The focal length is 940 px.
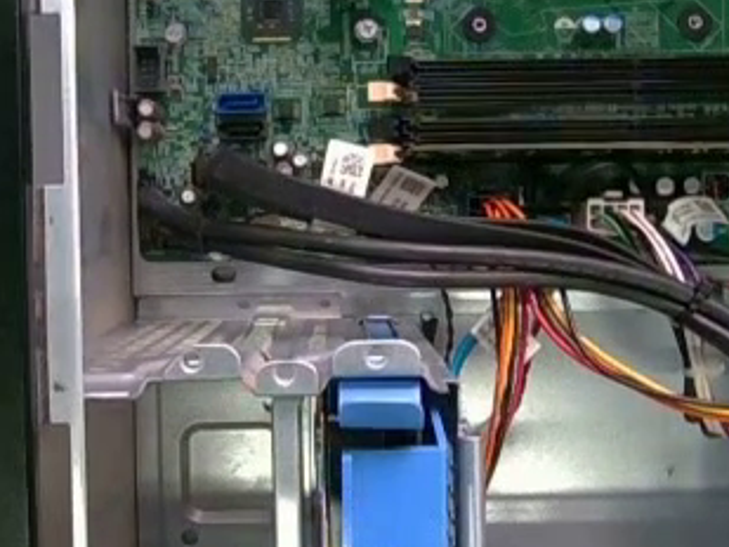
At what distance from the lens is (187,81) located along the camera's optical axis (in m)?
0.317

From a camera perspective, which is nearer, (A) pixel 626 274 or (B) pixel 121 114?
(A) pixel 626 274

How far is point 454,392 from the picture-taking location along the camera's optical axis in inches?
7.74

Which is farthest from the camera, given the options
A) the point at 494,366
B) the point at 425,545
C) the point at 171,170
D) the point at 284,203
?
the point at 494,366

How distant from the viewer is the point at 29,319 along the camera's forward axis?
16.6 cm

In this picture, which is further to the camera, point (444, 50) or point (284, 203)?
point (444, 50)

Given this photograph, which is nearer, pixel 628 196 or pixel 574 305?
pixel 628 196

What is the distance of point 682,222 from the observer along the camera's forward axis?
31.4 cm

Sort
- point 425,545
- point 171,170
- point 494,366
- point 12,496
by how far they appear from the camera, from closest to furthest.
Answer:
point 12,496 < point 425,545 < point 171,170 < point 494,366

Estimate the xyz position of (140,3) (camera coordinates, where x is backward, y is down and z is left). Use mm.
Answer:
(-315, -93, 77)

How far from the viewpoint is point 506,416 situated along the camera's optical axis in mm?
274

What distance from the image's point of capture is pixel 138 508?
1.102ft

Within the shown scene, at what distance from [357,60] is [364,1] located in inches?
0.81

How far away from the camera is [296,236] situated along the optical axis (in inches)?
10.01

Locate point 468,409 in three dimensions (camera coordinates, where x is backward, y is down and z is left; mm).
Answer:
(-342, 49, -38)

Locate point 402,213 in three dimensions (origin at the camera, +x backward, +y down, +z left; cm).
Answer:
(-25.0, -1.6, -1.0)

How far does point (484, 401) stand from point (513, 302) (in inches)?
3.27

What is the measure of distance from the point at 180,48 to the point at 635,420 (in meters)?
0.210

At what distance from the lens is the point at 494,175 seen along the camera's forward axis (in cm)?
31.6

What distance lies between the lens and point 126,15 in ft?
1.044

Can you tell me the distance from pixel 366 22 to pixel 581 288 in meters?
0.120

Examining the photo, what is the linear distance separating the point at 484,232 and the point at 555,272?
0.023 meters

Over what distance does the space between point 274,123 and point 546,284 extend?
0.373 feet
